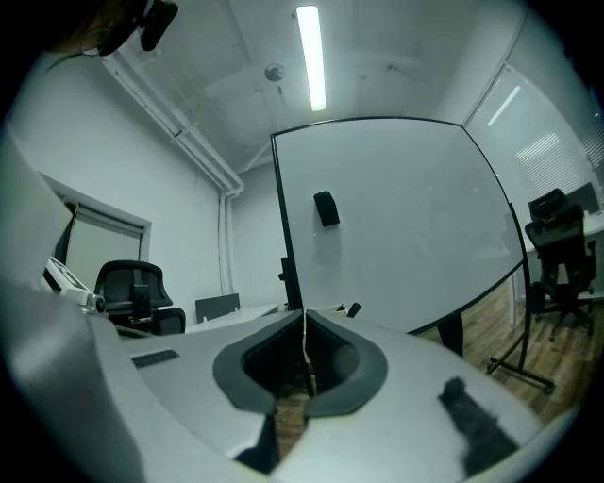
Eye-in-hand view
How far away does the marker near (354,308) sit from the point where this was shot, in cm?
Approximately 27.9 cm
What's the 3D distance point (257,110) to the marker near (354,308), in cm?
Approximately 289.2 cm
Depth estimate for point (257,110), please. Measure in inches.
Approximately 71.0 in
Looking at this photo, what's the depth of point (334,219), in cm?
Approximately 41.0 cm
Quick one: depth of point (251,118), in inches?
Approximately 75.1 in
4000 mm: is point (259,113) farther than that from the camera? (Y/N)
N
